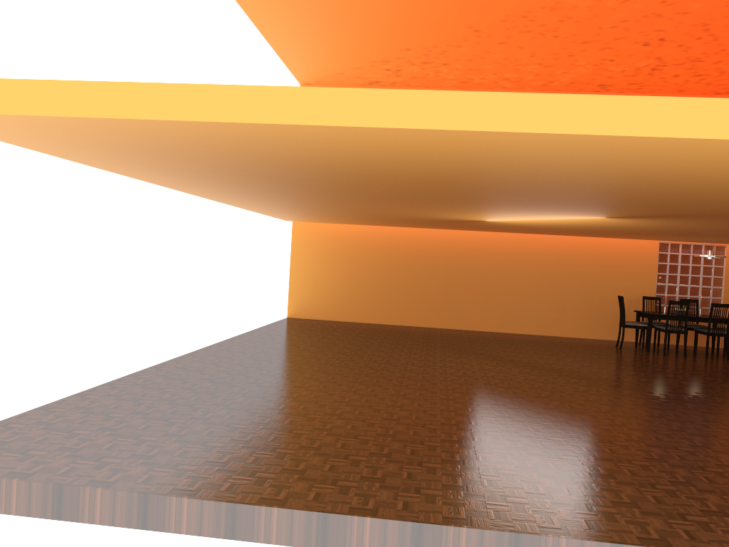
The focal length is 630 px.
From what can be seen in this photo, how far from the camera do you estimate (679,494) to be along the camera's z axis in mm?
3314

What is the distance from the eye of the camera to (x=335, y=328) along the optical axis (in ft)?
33.1

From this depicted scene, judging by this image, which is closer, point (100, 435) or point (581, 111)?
point (581, 111)

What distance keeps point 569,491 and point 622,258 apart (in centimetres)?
828

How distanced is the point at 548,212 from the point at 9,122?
15.9 feet

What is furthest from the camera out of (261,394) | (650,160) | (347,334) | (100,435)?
(347,334)

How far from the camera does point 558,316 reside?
10.9 m

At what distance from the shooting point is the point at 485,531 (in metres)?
2.73

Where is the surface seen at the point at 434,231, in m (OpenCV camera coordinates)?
(1.23, -0.73, 11.07)

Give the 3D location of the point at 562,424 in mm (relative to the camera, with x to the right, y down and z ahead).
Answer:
(1466, 1119, 4669)

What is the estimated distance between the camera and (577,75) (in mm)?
9850

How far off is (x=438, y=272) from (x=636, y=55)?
4526mm

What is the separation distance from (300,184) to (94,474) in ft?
9.08

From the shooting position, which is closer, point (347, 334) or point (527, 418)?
point (527, 418)

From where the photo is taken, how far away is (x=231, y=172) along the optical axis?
15.1ft

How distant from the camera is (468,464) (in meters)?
3.61

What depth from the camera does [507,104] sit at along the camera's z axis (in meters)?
2.69

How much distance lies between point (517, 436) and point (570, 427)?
0.57m

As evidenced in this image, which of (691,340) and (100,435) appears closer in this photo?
(100,435)

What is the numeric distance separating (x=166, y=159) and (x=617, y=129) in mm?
2790

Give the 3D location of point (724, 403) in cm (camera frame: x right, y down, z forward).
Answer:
(332, 120, 583)

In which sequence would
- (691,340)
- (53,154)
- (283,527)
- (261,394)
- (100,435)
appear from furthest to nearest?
1. (691,340)
2. (261,394)
3. (53,154)
4. (100,435)
5. (283,527)

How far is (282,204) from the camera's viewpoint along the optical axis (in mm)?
7373
